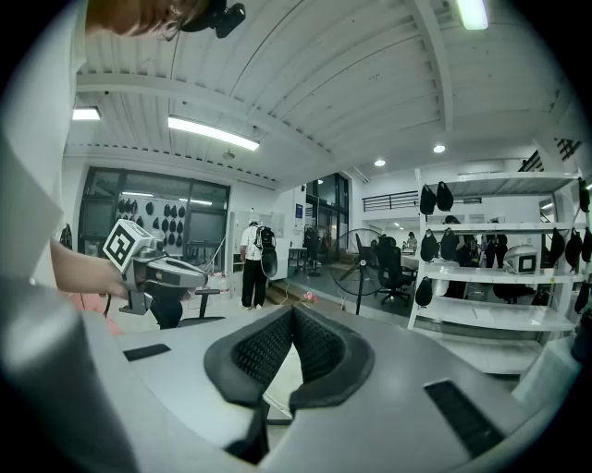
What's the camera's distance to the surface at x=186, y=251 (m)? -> About 2.49 metres
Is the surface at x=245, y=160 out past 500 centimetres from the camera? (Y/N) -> N
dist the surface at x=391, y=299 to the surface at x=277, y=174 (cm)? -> About 340 centimetres
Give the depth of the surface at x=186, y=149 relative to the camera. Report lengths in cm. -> About 190 centimetres
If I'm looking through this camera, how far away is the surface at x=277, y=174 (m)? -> About 3.05 metres
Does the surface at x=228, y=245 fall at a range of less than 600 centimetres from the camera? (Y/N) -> Y
